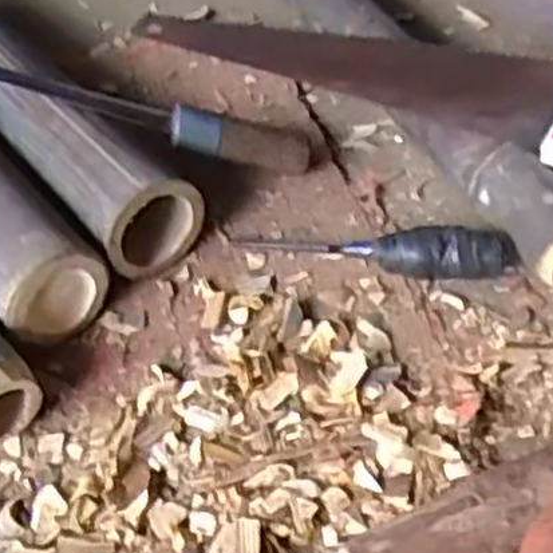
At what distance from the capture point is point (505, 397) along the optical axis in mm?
585

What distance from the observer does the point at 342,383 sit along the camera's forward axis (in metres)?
0.579

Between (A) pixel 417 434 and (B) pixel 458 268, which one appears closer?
(A) pixel 417 434

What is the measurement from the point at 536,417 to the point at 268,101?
35.6 centimetres

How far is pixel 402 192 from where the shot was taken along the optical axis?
0.711 meters

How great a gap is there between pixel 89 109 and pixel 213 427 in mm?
258

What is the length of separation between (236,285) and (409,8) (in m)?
0.355

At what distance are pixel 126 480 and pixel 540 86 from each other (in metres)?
0.404

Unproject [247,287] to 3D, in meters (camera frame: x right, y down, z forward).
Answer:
(-0.021, 0.008, 0.649)

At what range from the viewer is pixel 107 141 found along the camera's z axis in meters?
0.643

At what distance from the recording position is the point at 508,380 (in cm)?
59.1

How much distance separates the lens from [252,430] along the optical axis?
0.569m

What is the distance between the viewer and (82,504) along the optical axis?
21.18 inches

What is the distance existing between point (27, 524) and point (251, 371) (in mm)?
168

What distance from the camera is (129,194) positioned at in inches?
23.62

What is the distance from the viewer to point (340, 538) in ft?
1.746

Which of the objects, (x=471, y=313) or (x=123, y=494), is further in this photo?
(x=471, y=313)

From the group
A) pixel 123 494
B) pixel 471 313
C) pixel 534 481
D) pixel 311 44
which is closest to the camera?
pixel 534 481

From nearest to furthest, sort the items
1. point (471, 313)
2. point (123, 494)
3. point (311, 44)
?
point (123, 494)
point (471, 313)
point (311, 44)

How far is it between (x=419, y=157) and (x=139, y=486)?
0.345 m

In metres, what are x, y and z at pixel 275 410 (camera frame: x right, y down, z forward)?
(-0.001, 0.085, 0.577)

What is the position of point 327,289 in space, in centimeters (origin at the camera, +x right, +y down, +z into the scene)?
(3.6, 1.0, 64.3)
